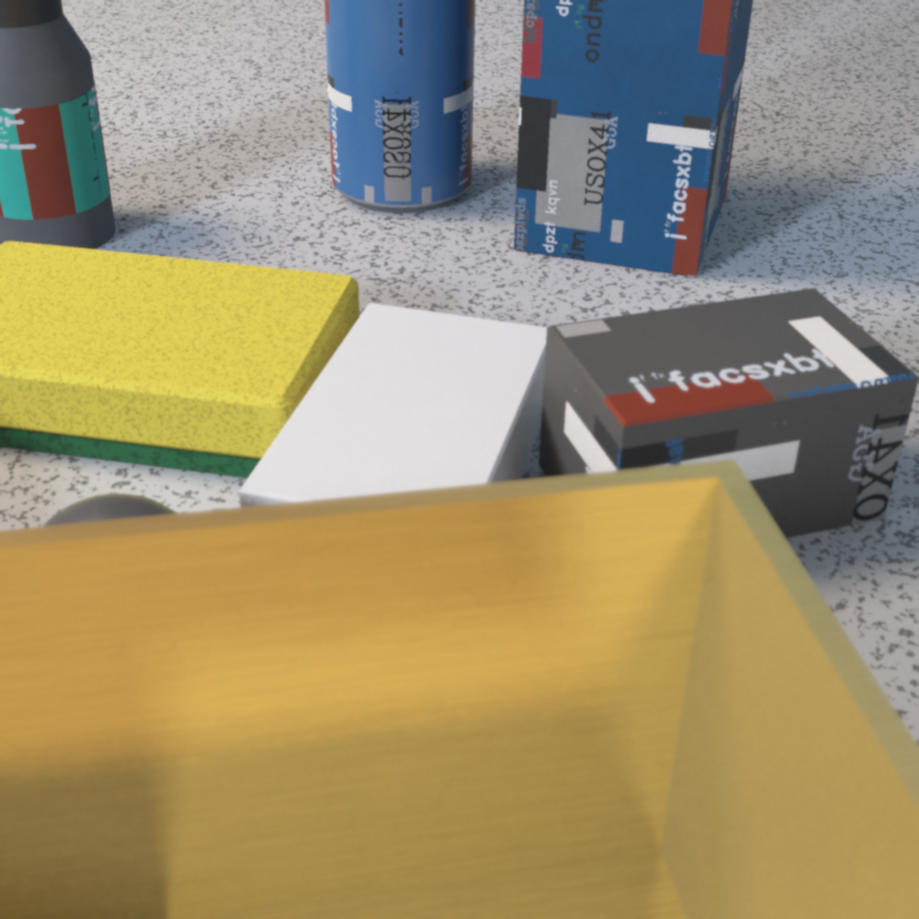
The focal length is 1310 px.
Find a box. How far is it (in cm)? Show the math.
Position in the image: (734, 401)
Edges: (545, 350), (904, 439)
Span in the image = √((904 − 545)² + (439 − 350)²) = 370 px
Real span ≈ 8.9 cm
Distance = focal length × real span ÷ span in the image = 1310 × 8.9 ÷ 370 = 31.5 cm
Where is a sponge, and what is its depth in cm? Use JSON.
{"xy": [160, 354], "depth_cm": 34.1}
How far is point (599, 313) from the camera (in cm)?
41.7
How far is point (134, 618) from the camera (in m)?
0.187
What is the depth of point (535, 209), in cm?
44.3
